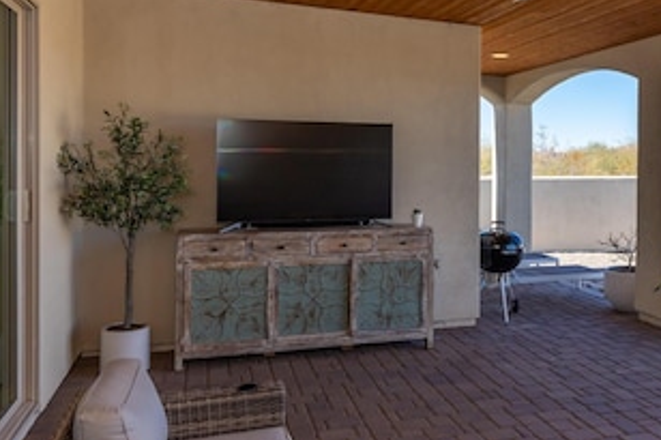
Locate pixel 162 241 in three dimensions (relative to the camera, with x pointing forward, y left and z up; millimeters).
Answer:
(5481, 1287, -153)

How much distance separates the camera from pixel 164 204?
5.04 meters

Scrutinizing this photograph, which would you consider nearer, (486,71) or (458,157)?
(458,157)

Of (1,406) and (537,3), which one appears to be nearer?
(1,406)

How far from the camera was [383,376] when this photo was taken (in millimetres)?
4729

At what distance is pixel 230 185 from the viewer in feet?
17.3

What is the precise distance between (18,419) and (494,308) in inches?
172

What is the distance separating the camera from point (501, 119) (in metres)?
9.43

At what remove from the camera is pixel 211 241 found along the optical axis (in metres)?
5.03

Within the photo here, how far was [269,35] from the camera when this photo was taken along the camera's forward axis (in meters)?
5.53

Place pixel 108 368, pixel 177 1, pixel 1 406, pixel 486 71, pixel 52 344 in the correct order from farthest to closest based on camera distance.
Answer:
1. pixel 486 71
2. pixel 177 1
3. pixel 52 344
4. pixel 1 406
5. pixel 108 368

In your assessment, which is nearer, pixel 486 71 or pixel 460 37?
pixel 460 37

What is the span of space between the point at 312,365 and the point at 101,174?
6.88ft

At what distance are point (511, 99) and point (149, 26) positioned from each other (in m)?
5.65

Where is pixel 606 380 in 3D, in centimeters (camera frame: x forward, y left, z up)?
(438, -196, -115)

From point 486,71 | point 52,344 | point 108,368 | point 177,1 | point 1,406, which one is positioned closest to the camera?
point 108,368

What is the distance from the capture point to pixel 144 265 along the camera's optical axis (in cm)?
547

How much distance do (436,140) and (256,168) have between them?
1.72m

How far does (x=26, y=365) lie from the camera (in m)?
4.14

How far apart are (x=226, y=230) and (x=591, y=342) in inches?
125

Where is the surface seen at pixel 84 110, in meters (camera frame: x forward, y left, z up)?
(5.34, 1.84, 0.86)

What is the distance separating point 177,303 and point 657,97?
466 centimetres

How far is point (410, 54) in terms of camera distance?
19.0 ft
